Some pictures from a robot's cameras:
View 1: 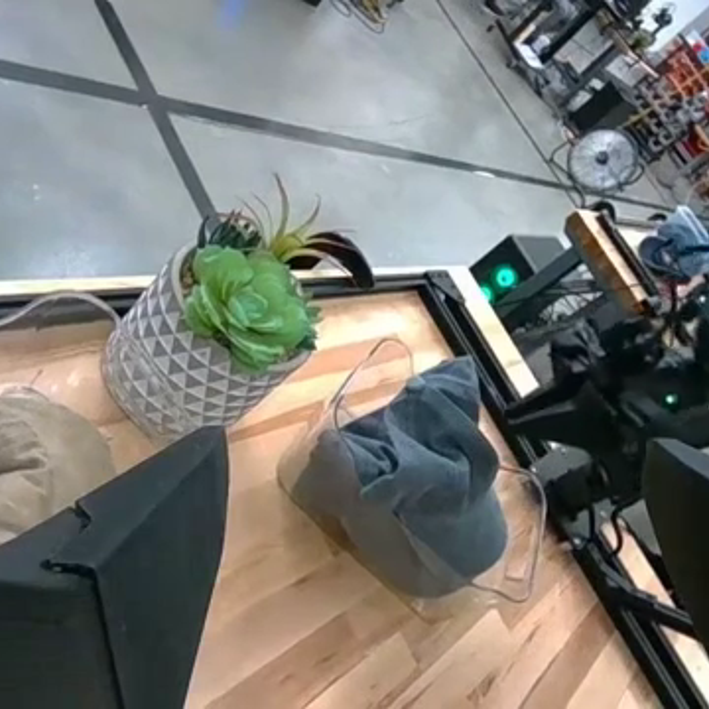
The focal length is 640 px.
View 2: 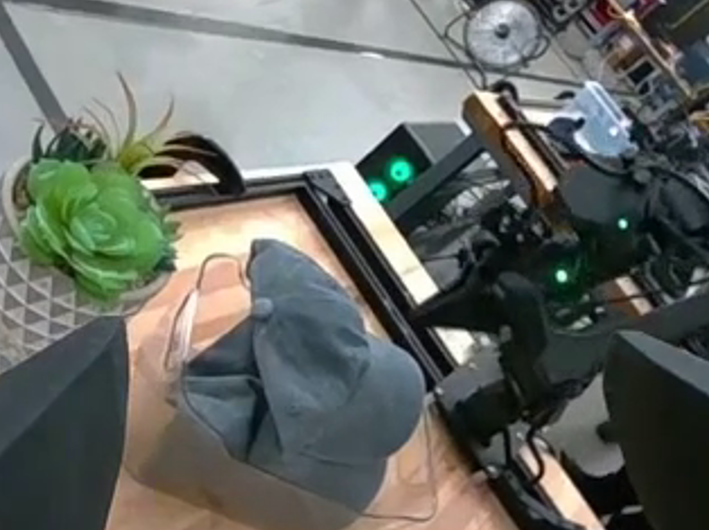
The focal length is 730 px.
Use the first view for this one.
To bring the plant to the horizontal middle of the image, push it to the right.
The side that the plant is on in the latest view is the left.
